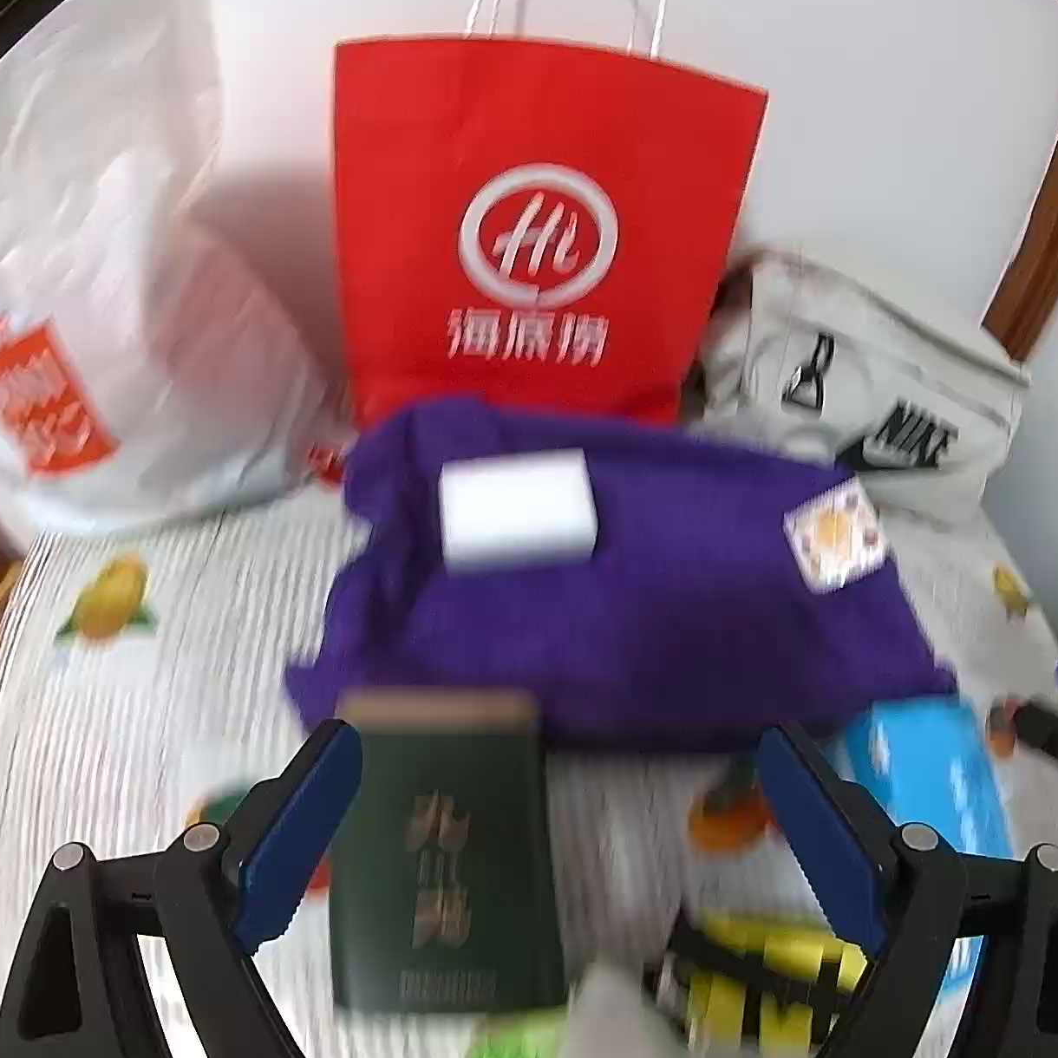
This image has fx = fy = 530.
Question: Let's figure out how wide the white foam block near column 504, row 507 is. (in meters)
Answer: 0.082 meters wide.

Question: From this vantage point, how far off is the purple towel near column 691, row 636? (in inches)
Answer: Close to 11.6 inches.

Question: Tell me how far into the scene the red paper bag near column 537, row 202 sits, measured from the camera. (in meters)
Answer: I'd say 0.227 meters.

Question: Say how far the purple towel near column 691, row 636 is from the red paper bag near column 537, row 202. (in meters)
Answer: It comes to 0.254 meters.

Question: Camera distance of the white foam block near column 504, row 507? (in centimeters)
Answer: The camera is 27.8 centimeters from the white foam block near column 504, row 507.

